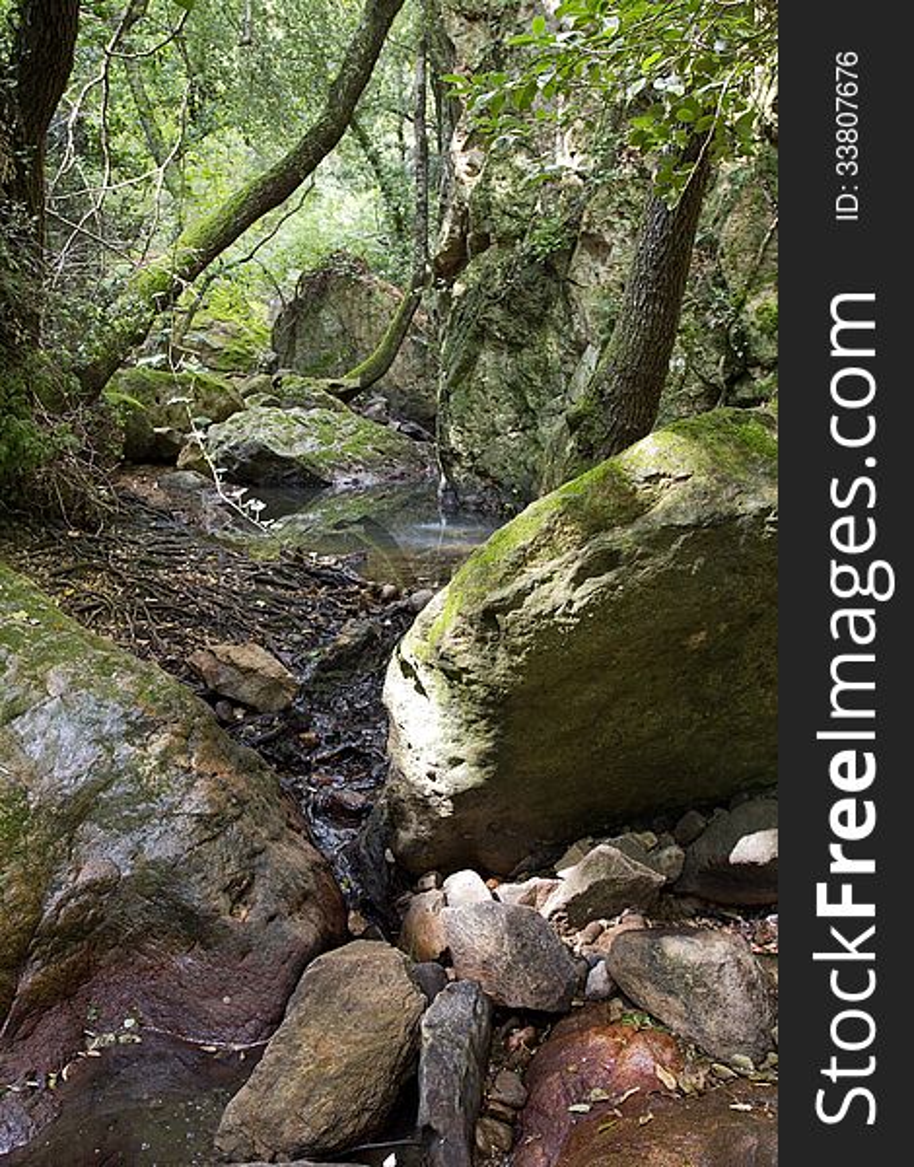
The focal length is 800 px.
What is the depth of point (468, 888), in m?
3.111
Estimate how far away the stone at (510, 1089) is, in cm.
233.0
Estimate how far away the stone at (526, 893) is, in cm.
306.6
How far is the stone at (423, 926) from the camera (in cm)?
296.7
